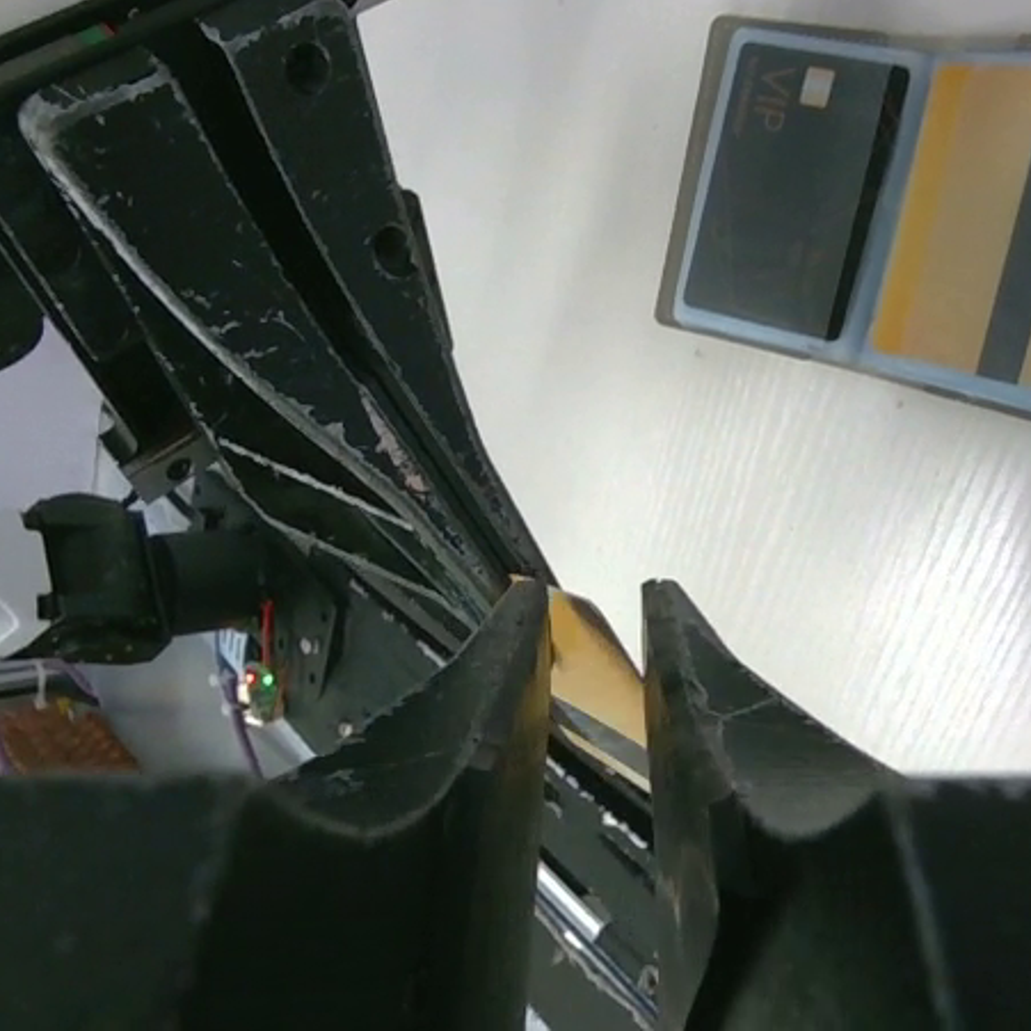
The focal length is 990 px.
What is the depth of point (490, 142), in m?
0.456
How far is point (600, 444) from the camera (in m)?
0.412
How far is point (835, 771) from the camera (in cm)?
7.8
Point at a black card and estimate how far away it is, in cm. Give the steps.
Location: (805, 133)
Edge pixels: (762, 322), (824, 55)
Apparent size = √((824 - 762)² + (322 - 55)²) = 274 px
True size ≈ 8.4 cm
Depth = focal length · true size / apparent size = 990 · 8.4 / 274 = 30.4 cm
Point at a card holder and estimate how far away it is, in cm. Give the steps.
Location: (995, 298)
Edge pixels: (914, 385), (982, 39)
Apparent size = √((982 - 914)² + (385 - 39)²) = 353 px
True size ≈ 10.1 cm
Depth = focal length · true size / apparent size = 990 · 10.1 / 353 = 28.3 cm
